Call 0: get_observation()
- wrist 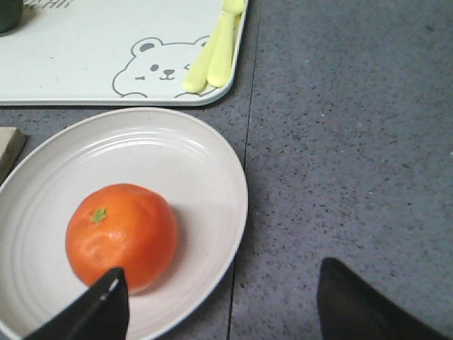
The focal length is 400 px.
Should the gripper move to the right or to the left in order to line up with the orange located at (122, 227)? left
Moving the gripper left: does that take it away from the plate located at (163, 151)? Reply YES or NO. NO
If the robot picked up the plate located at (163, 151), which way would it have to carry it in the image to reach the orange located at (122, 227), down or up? down
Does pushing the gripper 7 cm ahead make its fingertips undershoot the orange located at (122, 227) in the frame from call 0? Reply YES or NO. YES
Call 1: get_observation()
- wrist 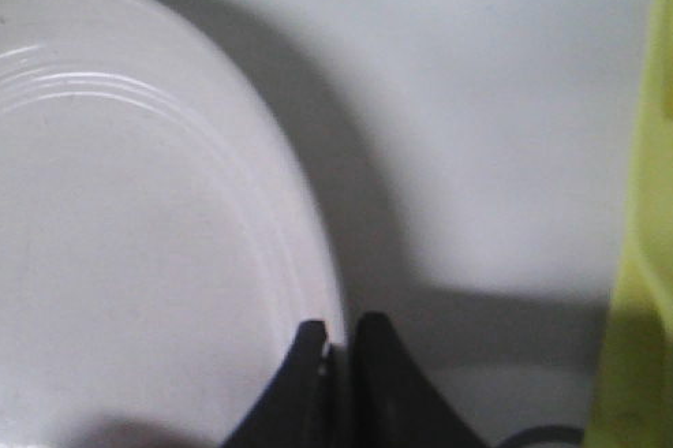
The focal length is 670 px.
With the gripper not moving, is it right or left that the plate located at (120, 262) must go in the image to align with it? right
